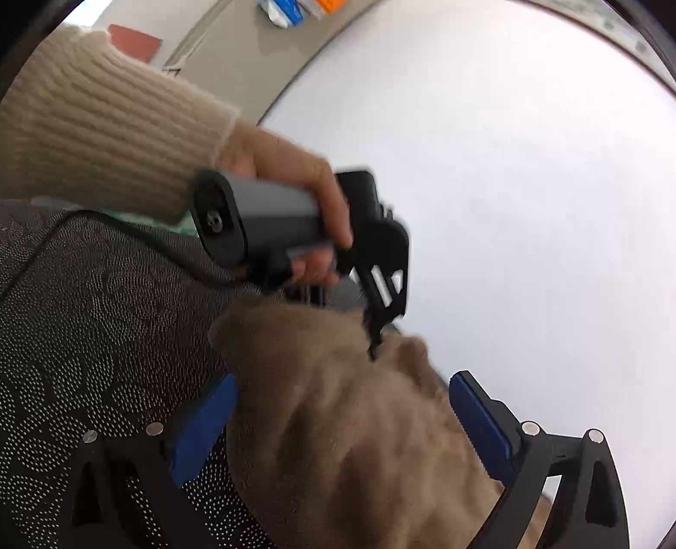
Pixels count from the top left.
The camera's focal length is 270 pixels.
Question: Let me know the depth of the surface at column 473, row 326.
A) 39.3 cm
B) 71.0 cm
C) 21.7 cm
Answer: A)

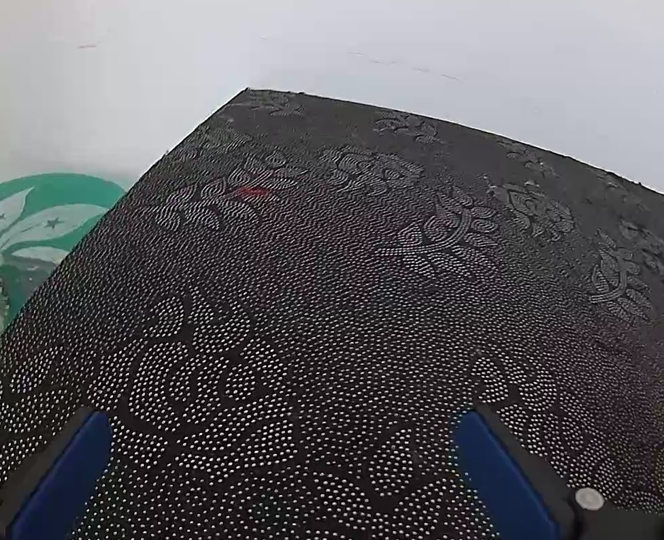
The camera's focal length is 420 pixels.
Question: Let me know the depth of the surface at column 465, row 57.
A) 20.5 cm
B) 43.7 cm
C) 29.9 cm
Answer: B)

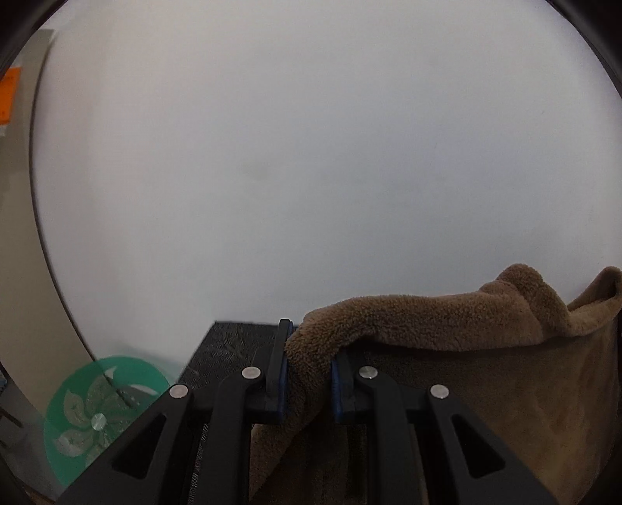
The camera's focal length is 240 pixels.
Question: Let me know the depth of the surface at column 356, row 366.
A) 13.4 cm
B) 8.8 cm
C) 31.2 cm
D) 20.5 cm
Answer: B)

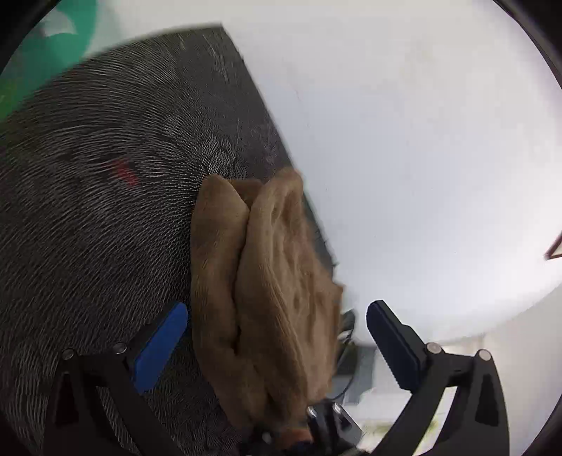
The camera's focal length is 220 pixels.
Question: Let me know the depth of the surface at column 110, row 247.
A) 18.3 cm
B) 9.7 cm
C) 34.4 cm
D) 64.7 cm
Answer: B)

